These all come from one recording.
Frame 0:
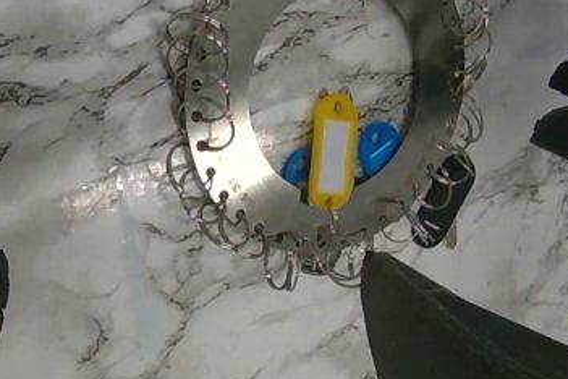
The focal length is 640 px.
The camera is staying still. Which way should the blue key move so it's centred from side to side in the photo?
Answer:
left
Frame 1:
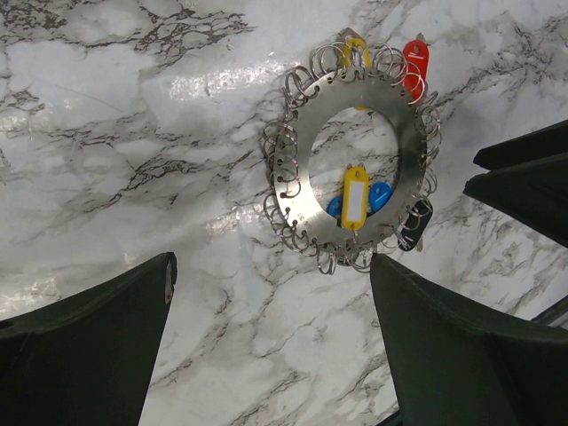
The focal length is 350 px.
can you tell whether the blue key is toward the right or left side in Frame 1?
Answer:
right
